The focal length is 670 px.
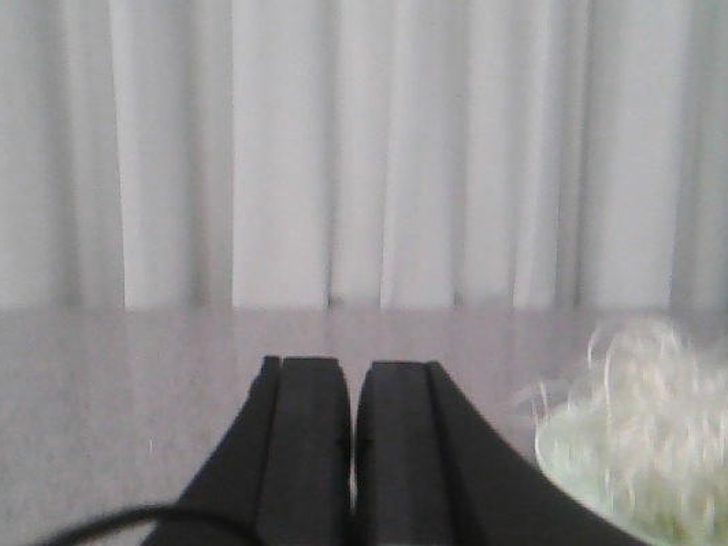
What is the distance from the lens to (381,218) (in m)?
0.730

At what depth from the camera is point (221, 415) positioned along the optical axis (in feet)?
1.495

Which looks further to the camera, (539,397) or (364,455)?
(539,397)

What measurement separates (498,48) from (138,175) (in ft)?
1.324

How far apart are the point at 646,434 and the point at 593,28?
0.520 m

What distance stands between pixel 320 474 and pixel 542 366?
19.61 inches

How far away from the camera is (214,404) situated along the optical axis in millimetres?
474

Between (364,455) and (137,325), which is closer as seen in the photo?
(364,455)

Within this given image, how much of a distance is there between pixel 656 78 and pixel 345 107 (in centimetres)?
32.3

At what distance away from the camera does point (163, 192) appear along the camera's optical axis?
2.375 ft

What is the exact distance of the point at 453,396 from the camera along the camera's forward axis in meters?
0.103

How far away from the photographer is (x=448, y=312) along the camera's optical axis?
722 millimetres

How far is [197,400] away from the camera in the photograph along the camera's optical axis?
1.581ft

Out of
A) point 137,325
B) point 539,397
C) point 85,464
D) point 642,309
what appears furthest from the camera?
point 642,309

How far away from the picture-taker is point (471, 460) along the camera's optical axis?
84 mm

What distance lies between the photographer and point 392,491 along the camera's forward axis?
0.086 metres

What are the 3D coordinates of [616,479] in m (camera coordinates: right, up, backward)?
(0.116, -0.095, -0.317)

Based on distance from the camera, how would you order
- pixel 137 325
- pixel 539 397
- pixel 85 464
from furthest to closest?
pixel 137 325
pixel 539 397
pixel 85 464

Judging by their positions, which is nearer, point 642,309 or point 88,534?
point 88,534

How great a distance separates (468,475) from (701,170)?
76.3 centimetres

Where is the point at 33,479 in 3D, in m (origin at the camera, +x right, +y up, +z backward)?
(-0.182, -0.114, -0.375)

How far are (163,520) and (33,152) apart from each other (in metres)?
0.742

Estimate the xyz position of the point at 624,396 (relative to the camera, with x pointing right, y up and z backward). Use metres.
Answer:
(0.133, -0.063, -0.348)
